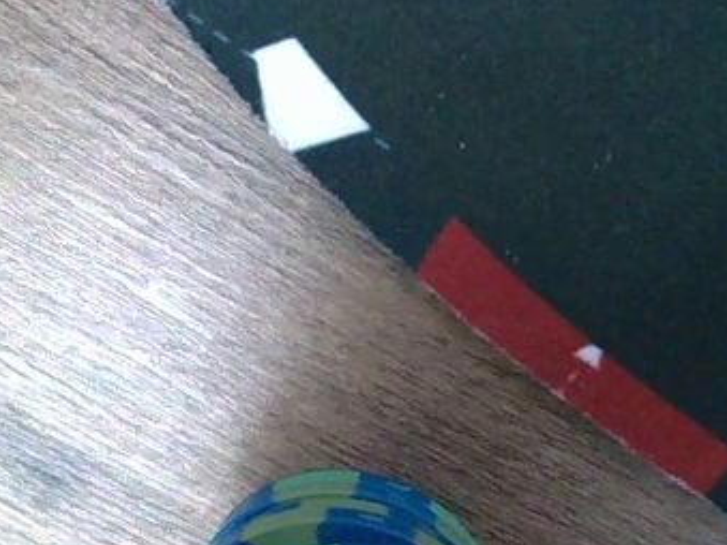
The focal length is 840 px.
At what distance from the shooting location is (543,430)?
0.333ft

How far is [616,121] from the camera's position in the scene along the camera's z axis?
0.091 metres

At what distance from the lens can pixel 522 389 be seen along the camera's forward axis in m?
0.101

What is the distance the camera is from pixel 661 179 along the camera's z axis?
0.092 m

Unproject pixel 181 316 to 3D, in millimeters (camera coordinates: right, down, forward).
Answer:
(-23, 6, 103)

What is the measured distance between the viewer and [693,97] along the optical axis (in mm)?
90

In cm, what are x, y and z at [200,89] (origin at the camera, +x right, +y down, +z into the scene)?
(-1.9, -2.1, 9.7)

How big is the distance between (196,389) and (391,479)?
2.7cm

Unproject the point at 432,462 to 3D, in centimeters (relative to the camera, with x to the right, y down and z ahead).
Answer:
(0.9, 2.4, 10.4)

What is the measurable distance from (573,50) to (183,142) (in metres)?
0.045

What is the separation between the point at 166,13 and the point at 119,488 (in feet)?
0.197

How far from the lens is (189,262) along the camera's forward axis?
0.102 m

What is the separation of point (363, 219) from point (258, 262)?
0.047 ft

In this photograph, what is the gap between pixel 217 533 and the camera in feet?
0.346

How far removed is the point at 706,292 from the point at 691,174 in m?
0.013

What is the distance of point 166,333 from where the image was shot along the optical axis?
0.104 m

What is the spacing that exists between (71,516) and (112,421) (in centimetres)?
1.6

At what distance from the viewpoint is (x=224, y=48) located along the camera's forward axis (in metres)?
0.093
